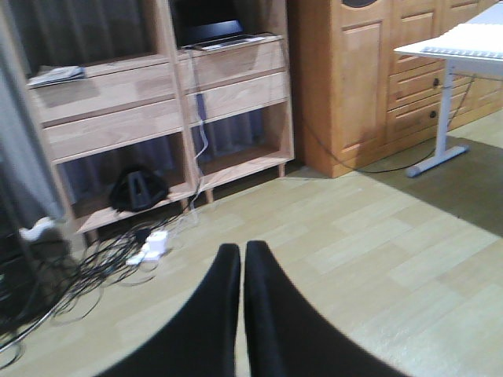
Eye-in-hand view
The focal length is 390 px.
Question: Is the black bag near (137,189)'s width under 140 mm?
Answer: Nope

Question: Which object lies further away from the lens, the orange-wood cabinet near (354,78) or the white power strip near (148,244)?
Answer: The orange-wood cabinet, by depth.

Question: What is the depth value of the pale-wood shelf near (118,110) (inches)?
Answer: Estimated at 63.8 in.

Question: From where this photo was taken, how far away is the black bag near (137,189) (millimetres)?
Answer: 1820 mm, roughly.

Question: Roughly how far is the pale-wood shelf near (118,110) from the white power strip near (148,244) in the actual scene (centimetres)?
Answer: Looks like 58.2 cm.

